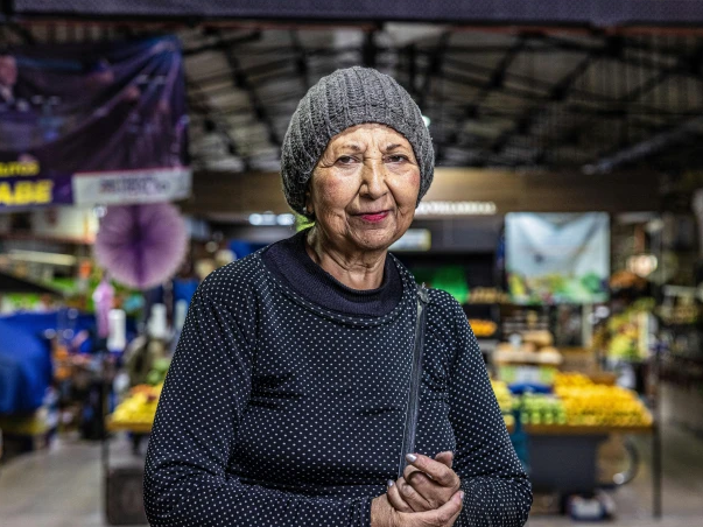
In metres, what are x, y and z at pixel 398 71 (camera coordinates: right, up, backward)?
(0.74, 3.06, -15.97)

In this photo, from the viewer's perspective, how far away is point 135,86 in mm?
5928

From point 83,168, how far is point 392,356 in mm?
4672

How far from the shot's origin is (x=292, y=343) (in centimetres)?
143

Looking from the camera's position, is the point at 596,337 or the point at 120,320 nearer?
the point at 120,320

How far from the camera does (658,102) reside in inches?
737

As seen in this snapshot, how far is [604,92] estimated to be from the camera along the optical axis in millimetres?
18799

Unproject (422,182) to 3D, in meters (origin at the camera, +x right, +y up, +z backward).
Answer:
(0.11, 0.13, -1.59)

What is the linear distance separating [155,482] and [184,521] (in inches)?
2.6

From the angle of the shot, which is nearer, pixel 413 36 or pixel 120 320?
pixel 413 36

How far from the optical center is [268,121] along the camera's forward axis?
935 inches

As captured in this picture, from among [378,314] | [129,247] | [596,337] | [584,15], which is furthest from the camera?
[596,337]

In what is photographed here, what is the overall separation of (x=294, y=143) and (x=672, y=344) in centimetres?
1510

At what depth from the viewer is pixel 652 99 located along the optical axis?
61.0 feet

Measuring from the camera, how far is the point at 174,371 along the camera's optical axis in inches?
55.6

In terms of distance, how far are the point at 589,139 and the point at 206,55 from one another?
11516mm

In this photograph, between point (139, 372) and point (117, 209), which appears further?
point (139, 372)

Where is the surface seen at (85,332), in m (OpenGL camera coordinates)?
(-3.76, -0.98, -14.08)

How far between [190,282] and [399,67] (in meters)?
5.73

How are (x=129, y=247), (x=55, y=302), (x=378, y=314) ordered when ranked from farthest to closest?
(x=55, y=302) → (x=129, y=247) → (x=378, y=314)

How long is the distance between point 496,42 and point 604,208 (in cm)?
821

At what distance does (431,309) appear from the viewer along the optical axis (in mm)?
1600

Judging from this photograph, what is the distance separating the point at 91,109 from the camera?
5870mm
